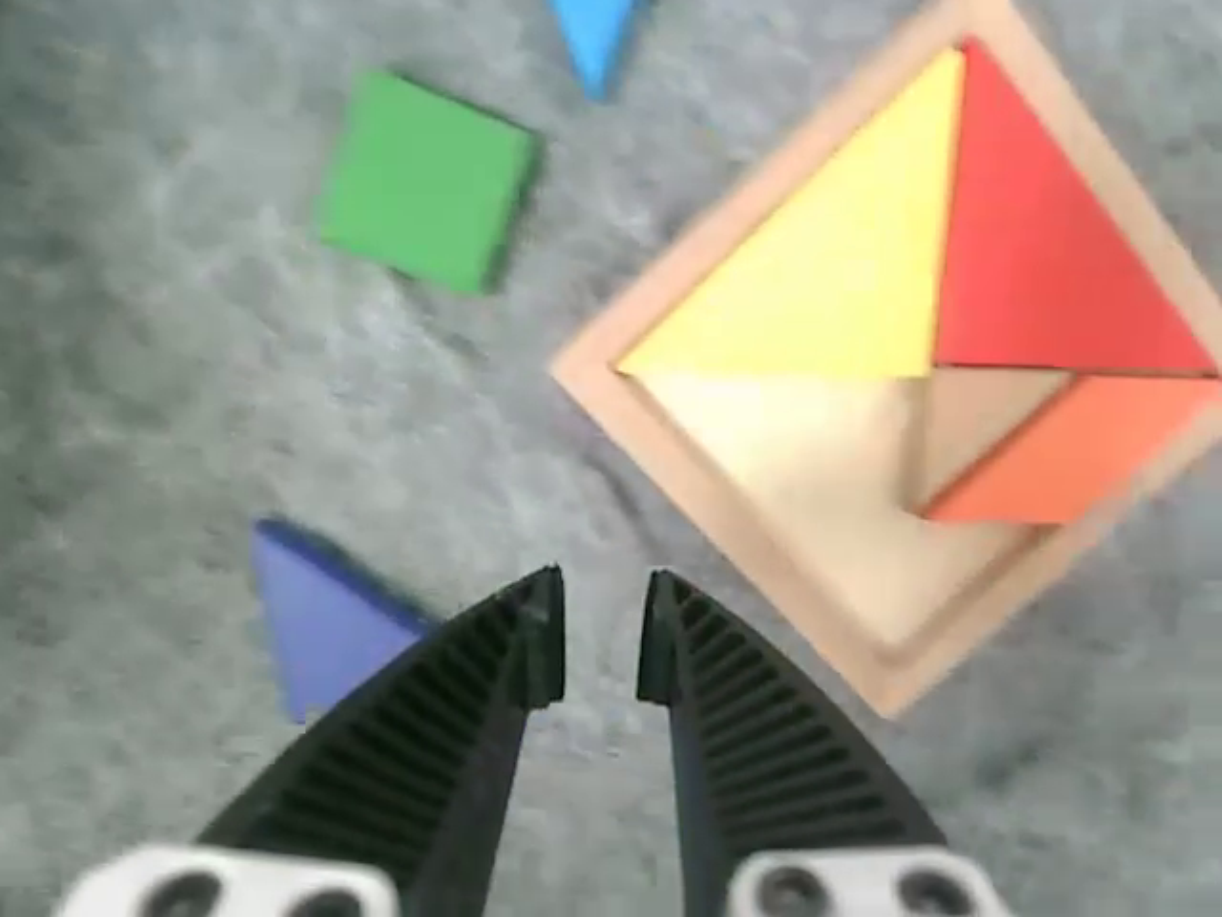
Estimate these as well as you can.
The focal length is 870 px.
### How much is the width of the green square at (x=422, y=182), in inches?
Approx. 1.6 in.

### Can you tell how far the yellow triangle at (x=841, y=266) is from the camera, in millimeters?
Approx. 184 mm.

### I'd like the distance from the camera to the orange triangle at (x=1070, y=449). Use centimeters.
Approx. 19.7 cm.

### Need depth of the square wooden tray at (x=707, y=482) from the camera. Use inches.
Approx. 7.7 in.

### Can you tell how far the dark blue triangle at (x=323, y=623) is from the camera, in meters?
Approx. 0.194 m.

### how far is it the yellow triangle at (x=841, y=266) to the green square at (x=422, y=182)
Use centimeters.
Approx. 8.9 cm.

